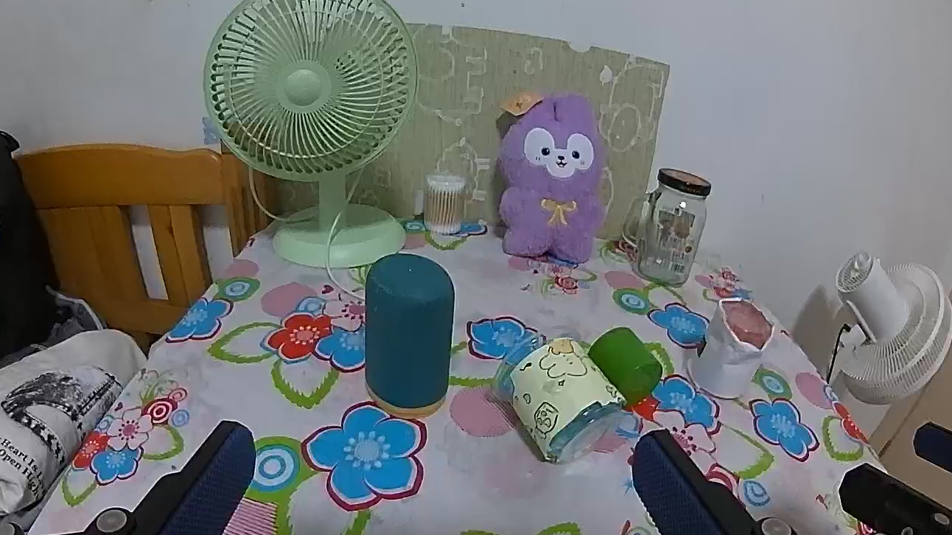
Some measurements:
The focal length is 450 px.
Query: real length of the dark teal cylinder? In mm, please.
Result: 116
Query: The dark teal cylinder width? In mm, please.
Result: 58
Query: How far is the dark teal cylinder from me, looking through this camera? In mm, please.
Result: 283
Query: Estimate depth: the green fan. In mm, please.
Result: 365
